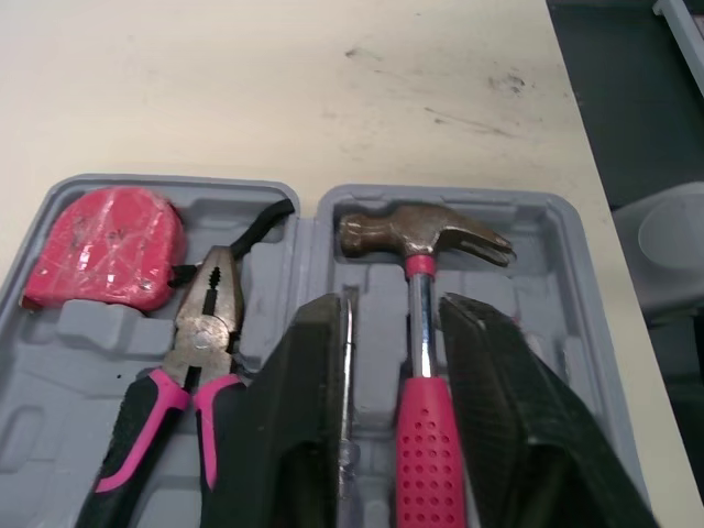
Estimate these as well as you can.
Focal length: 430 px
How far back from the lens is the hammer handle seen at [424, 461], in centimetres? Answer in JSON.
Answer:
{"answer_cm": 14.8}
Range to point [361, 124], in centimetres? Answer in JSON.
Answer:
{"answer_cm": 25.4}
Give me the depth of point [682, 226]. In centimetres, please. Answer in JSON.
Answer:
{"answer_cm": 29.4}
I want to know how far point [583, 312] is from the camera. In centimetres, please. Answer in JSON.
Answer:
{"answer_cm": 17.4}
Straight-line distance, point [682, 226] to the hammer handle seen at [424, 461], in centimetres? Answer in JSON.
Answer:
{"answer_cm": 26.3}
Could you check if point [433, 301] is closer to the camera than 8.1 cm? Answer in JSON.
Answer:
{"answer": false}
